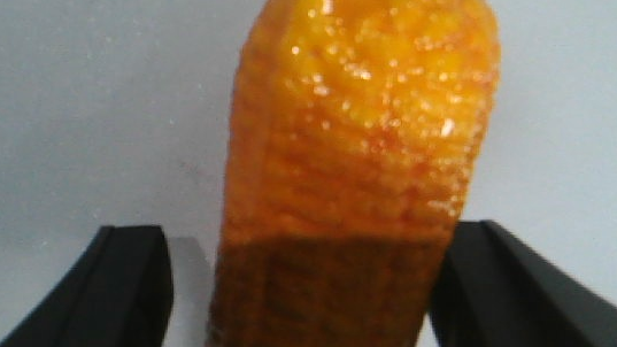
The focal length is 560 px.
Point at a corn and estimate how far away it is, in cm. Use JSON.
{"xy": [367, 76], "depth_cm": 8.5}
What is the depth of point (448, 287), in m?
0.097
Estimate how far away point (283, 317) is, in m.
0.097
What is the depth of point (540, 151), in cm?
14.6
